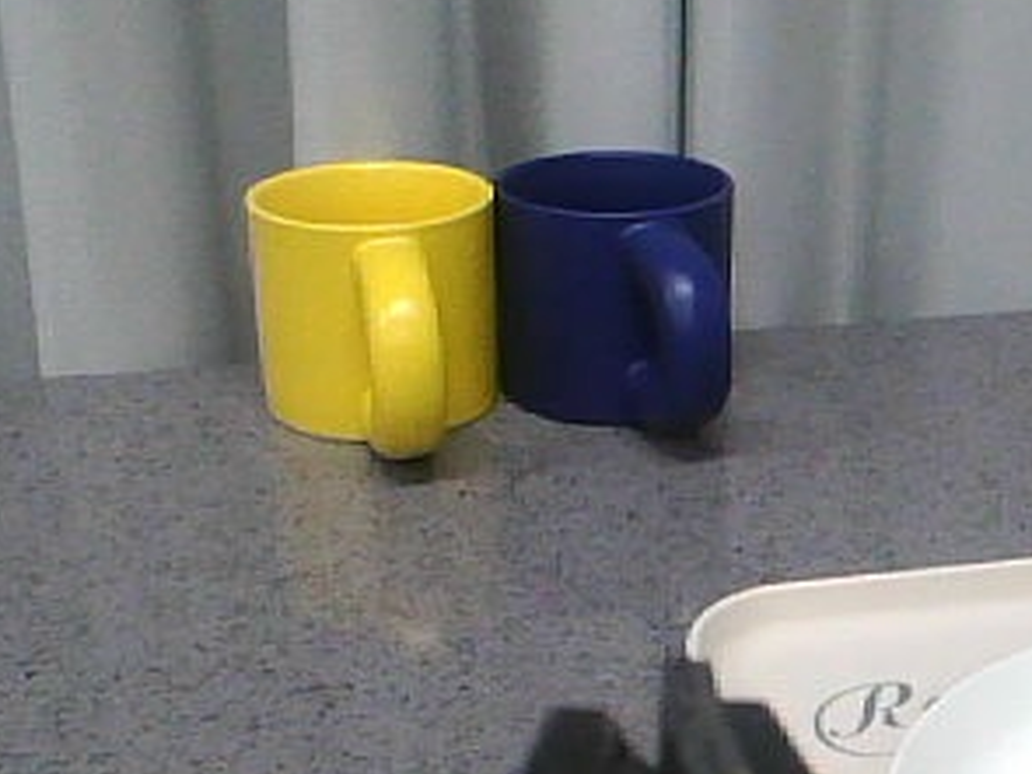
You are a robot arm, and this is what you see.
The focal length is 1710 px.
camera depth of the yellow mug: 0.579 metres
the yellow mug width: 0.085 metres
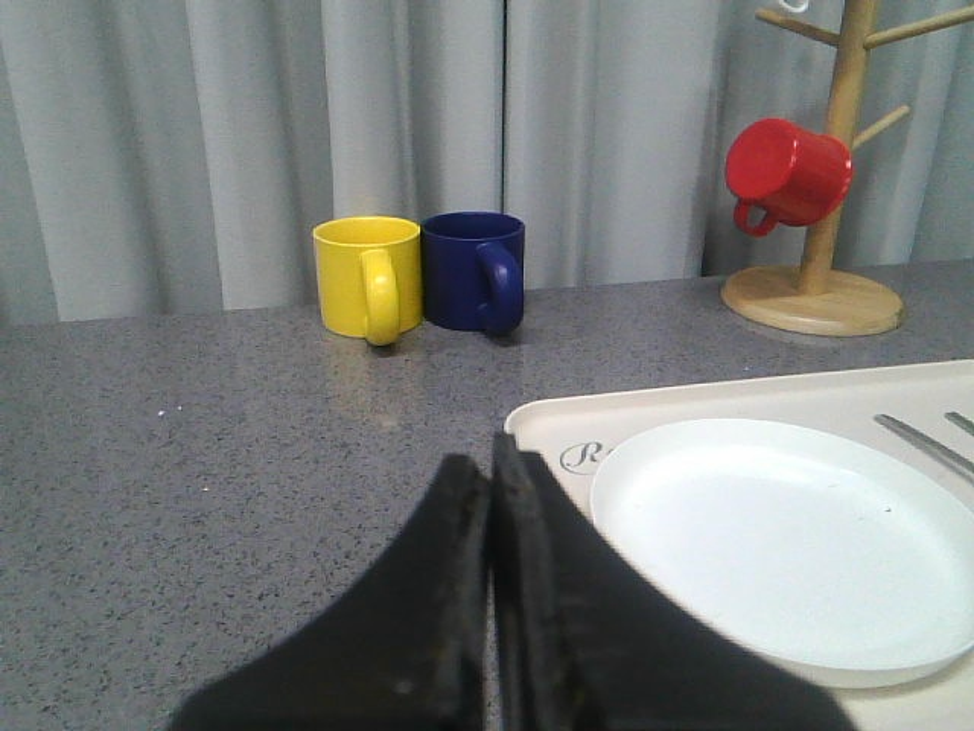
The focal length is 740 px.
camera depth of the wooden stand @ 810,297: 0.661 metres
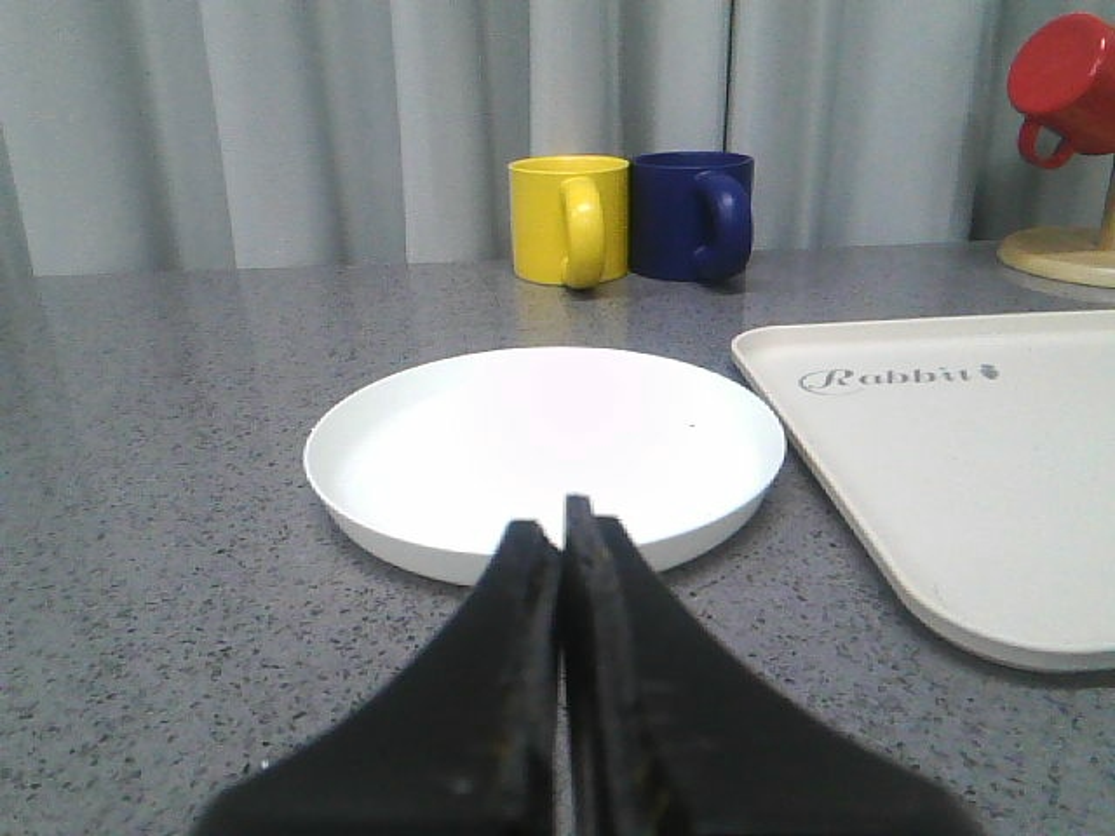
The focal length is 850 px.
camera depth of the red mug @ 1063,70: 0.528 metres
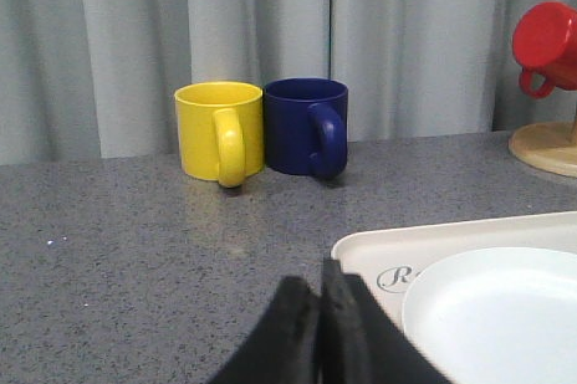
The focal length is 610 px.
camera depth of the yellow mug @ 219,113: 0.579 metres
